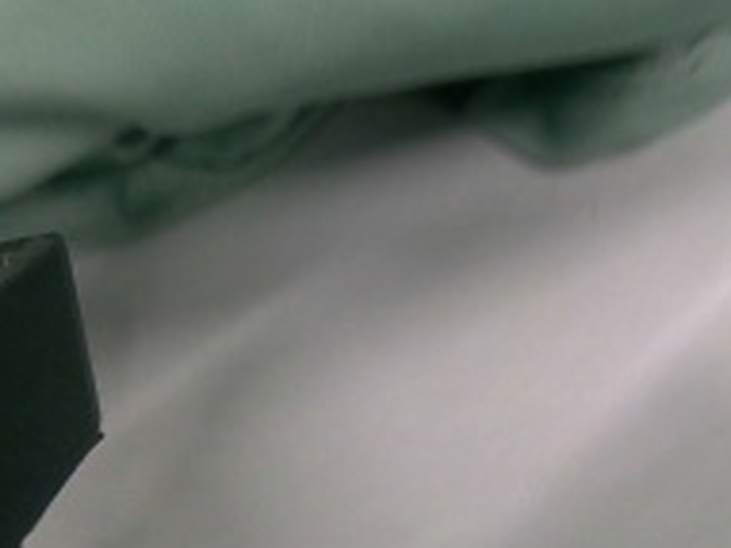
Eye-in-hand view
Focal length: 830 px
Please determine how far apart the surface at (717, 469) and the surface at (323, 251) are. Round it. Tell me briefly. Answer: Straight line: 6 cm.
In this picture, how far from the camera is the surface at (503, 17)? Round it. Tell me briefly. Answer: I'd say 8 cm.
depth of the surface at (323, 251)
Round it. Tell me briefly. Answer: Roughly 11 cm.
